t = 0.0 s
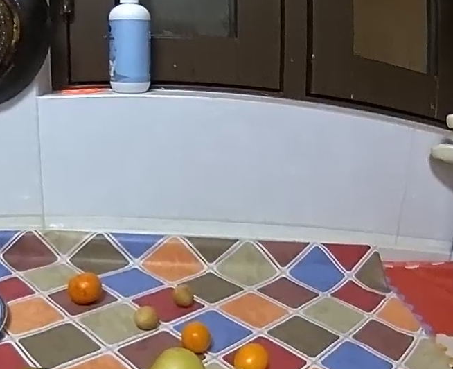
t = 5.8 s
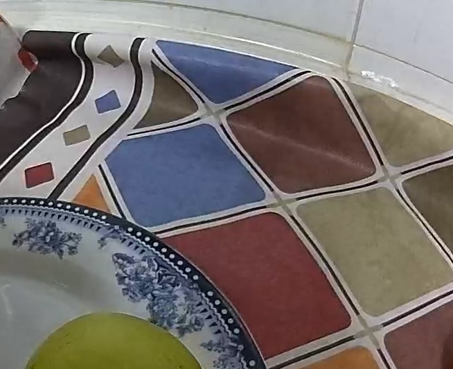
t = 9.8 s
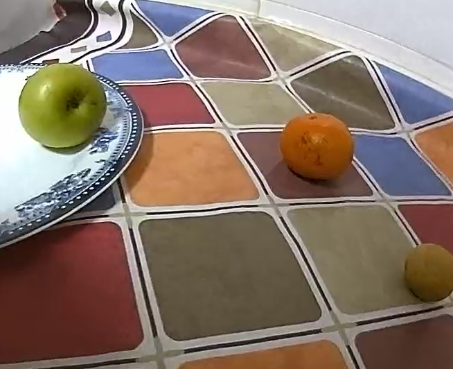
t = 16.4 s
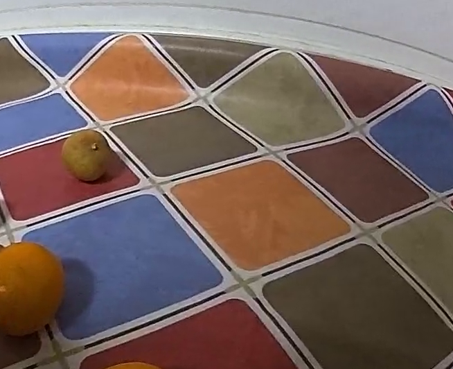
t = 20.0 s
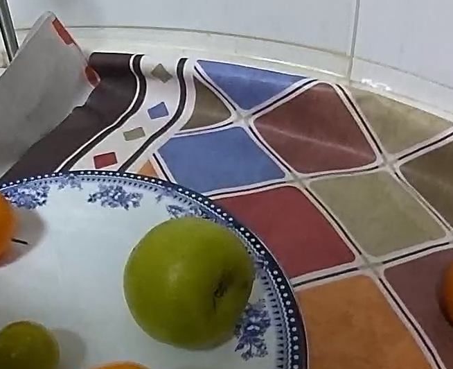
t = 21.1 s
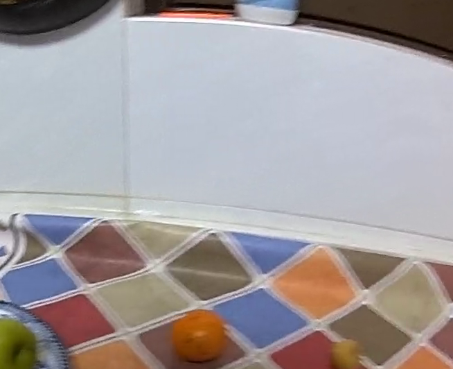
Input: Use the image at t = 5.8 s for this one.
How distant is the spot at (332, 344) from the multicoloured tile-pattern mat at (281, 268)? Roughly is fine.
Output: Around 4 cm.
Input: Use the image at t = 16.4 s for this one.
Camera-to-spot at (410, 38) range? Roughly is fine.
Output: Around 30 cm.
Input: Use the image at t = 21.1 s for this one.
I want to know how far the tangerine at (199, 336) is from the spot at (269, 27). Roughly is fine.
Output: Around 28 cm.
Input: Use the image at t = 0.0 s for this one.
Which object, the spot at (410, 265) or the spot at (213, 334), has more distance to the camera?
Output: The spot at (410, 265).
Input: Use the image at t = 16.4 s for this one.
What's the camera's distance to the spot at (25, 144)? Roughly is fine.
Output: Around 25 cm.
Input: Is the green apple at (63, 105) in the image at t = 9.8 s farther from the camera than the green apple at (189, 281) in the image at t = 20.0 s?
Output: Yes.
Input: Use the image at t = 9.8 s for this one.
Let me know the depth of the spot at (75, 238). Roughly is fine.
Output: Around 18 cm.
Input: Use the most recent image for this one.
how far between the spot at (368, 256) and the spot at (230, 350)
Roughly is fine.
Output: Around 19 cm.
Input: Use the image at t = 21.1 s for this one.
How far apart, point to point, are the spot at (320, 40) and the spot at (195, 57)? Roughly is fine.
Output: Around 12 cm.
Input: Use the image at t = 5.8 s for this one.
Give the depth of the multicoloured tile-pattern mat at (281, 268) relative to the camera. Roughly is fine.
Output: Around 18 cm.
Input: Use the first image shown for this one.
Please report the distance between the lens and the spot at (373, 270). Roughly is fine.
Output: Around 65 cm.
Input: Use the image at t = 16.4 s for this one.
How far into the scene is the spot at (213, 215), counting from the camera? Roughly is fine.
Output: Around 20 cm.
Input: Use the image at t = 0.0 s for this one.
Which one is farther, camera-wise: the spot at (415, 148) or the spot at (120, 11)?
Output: The spot at (415, 148).
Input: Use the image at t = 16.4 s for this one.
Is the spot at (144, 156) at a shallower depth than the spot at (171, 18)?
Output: Yes.
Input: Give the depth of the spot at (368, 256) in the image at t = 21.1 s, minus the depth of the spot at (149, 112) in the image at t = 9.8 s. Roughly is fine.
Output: 14 cm.
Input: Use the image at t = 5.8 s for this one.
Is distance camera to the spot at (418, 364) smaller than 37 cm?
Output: Yes.
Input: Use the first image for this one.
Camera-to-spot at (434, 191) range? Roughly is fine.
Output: Around 70 cm.
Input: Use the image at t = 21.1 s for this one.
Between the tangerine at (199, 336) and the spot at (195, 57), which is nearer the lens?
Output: The tangerine at (199, 336).
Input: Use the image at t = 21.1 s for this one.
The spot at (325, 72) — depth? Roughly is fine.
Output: Around 40 cm.
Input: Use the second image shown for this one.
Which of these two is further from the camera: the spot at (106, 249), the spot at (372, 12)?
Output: The spot at (372, 12).
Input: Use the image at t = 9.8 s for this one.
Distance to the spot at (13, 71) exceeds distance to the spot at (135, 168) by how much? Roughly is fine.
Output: Around 7 cm.
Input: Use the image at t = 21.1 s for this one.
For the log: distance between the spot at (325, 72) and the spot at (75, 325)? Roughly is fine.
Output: Around 32 cm.
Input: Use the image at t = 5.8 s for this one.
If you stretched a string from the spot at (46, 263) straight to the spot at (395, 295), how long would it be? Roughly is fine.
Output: Around 16 cm.
